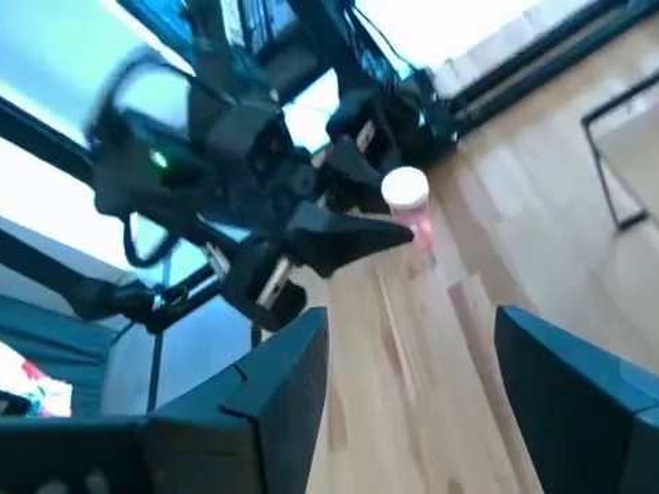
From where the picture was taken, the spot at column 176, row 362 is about 220.1 centimeters away.
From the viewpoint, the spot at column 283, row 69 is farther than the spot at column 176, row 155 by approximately 27.7 centimeters.
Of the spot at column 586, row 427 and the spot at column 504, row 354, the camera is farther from the spot at column 504, row 354.
